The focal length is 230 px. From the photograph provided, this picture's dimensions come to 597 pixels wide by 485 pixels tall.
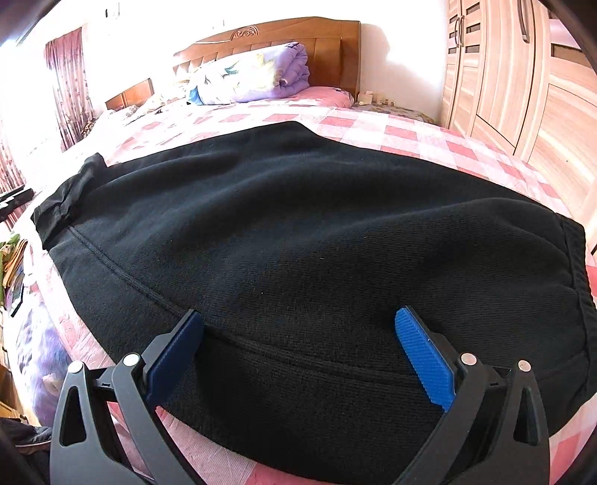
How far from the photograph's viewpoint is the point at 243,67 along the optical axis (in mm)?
915

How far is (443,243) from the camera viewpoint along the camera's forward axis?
12.6cm

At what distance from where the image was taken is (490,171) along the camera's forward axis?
10.09 inches

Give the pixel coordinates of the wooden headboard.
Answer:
(328,40)

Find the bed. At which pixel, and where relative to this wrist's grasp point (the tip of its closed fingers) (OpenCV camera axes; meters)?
(428, 137), offset (0.222, -0.229, 0.195)

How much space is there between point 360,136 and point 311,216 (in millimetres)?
231

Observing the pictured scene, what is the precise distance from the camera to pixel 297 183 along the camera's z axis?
6.83 inches

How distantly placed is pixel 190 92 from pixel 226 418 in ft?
5.154

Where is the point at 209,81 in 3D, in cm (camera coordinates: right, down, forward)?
(-51.9, -95.5, 98.9)

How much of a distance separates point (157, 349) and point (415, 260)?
0.445 feet

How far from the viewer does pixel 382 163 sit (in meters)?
0.196

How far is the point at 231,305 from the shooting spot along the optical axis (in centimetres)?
11.8

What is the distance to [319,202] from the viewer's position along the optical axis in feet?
0.541

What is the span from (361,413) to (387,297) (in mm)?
61

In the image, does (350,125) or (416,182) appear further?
(350,125)

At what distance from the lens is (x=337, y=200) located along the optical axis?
0.166 m

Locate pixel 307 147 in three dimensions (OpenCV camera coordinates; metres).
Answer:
(0.007, -0.106, 0.228)

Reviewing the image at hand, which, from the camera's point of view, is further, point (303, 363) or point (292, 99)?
point (292, 99)

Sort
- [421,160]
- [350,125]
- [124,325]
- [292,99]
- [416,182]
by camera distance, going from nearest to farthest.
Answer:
[124,325] < [416,182] < [421,160] < [350,125] < [292,99]
